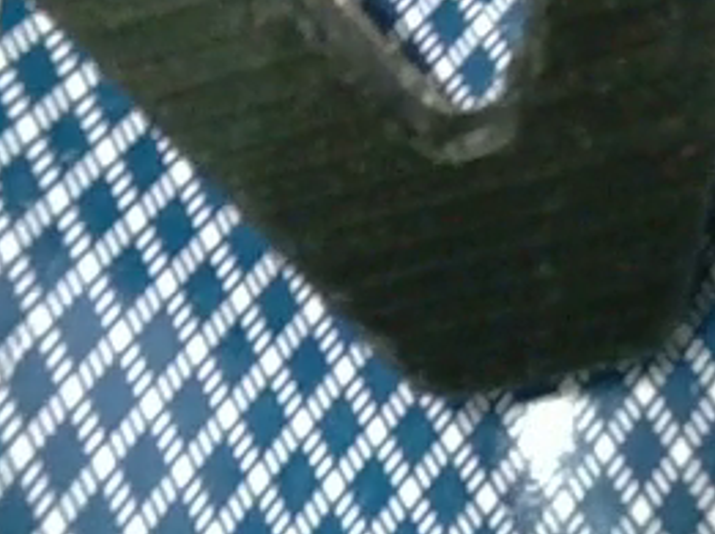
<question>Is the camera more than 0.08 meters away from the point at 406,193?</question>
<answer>no</answer>
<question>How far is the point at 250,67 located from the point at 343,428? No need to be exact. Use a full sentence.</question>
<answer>The straight-line distance between the point at 250,67 and the point at 343,428 is 0.02 meters.</answer>
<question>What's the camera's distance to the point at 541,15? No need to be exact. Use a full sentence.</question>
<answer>Relative to the camera, the point at 541,15 sits at a depth of 0.05 meters.</answer>
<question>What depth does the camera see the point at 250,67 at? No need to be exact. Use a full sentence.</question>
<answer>From the lens, the point at 250,67 is about 0.05 meters away.</answer>
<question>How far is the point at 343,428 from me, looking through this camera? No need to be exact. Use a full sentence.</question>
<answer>From the lens, the point at 343,428 is about 0.06 meters away.</answer>
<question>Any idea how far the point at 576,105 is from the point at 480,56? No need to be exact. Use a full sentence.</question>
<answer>The point at 576,105 and the point at 480,56 sit about 0.01 meters from each other.</answer>
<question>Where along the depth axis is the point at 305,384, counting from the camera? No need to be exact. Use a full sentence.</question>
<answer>The scene depth at the point at 305,384 is 0.06 meters.</answer>
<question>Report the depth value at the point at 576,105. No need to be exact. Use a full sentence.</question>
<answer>The camera is separated from the point at 576,105 by 0.05 meters.</answer>
